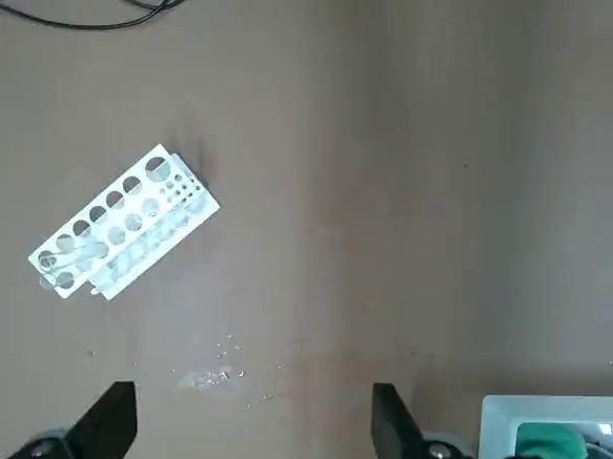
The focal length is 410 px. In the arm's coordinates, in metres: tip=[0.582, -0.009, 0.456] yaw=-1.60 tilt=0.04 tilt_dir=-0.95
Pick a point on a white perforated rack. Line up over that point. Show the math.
White perforated rack: at (151, 207)
Going straight down, the gripper lands at: (268, 260)
Error right in the image ≈ -0.142 m
Error up in the image ≈ 0.077 m
Image right, in the arm's axes = (cos(yaw), sin(yaw)) = (cos(-1.60), sin(-1.60)) = (-0.029, -1.000)
Image up, in the arm's axes = (-sin(yaw), cos(yaw)) = (1.000, -0.029)
Move = error right * image right + error up * image up = -0.142 * (-0.029, -1.000) + 0.077 * (1.000, -0.029) = (0.081, 0.140) m
Target = tip + move = (0.582, -0.009) + (0.081, 0.140) = (0.663, 0.131) m
Length of the move = sqrt(0.081^2 + 0.140^2) = 0.162 m
Lined up to begin with (within 0.02 m)? 0.162 >= 0.02, so no
